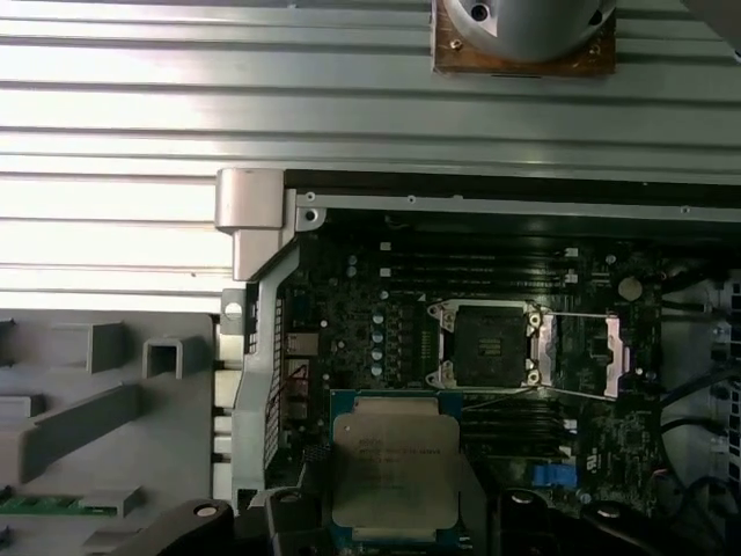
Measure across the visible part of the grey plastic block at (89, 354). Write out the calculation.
True span ≈ 3.8 cm
Edge pixels: (89, 323), (90, 373)
Apparent span = √((90 − 89)² + (373 − 323)²) = 50 px
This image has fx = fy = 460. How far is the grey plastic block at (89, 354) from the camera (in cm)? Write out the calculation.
Distance from the camera = focal length × true span ÷ apparent span = 460 × 3.8 ÷ 50 = 35.0 cm
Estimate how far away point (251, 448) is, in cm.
22.3
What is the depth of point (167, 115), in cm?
40.1
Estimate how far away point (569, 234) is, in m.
0.368
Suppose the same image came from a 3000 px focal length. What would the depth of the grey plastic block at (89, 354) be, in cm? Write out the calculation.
Distance from the camera = focal length × true span ÷ apparent span = 3000 × 3.8 ÷ 50 = 228.0 cm
